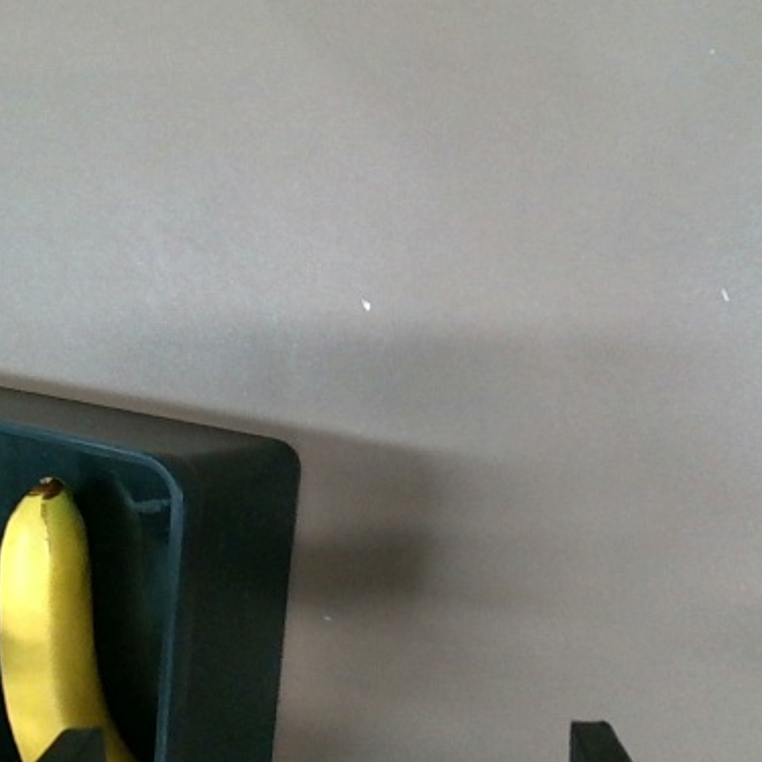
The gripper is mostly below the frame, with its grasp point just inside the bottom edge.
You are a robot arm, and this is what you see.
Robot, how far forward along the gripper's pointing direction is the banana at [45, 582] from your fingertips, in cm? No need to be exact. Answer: 19 centimeters.
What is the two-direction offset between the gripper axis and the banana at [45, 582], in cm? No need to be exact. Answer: 14 centimeters to the left and 2 centimeters down.
